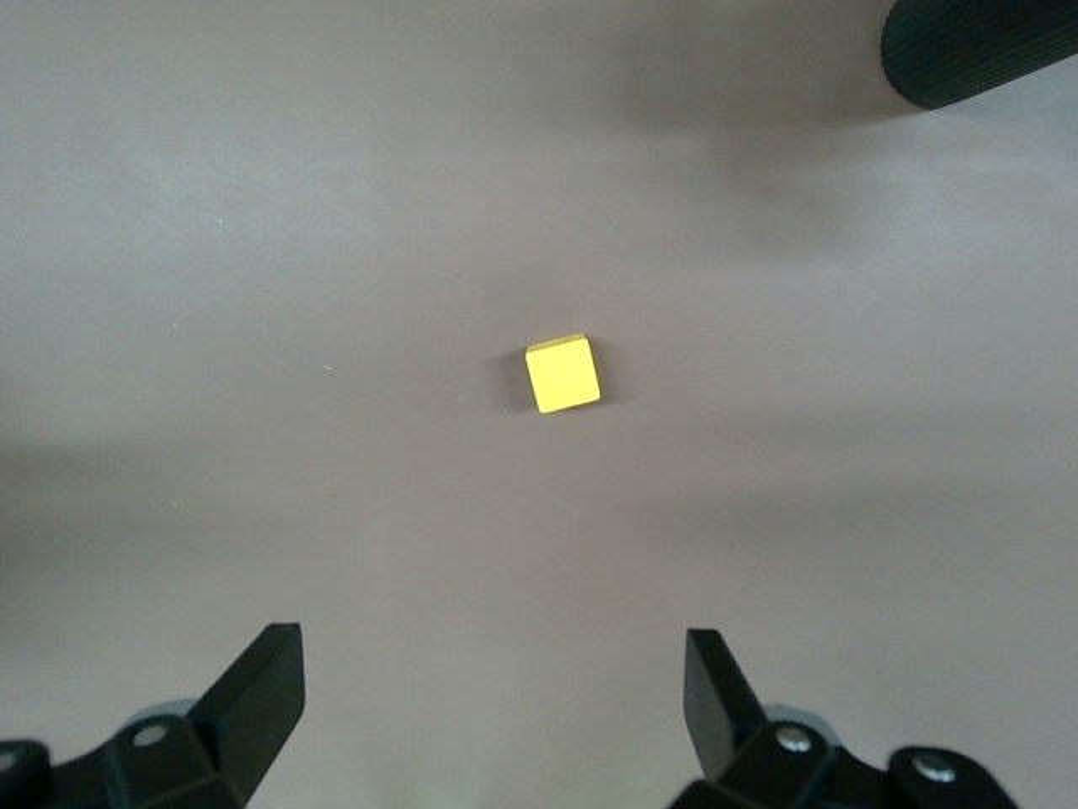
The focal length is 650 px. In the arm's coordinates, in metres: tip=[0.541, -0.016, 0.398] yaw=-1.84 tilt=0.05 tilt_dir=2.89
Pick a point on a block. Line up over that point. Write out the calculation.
Block: pixel (560, 363)
Where the gripper would land: (525, 397)
Error right in the picture ≈ 0.029 m
Error up in the picture ≈ 0.035 m
Picture right, in the arm's axes = (cos(yaw), sin(yaw)) = (cos(-1.84), sin(-1.84)) = (-0.266, -0.964)
Picture up, in the arm's axes = (-sin(yaw), cos(yaw)) = (0.964, -0.266)
Move = error right × picture right + error up × picture up = 0.029 × (-0.266, -0.964) + 0.035 × (0.964, -0.266) = (0.026, -0.037) m
New position = tip + move = (0.541, -0.016) + (0.026, -0.037) = (0.567, -0.053) m
Length of the move = √(0.026² + (-0.037)²) = 0.045 m
Lined up to begin with (within 0.02 m)? 0.045 ≥ 0.02, so no
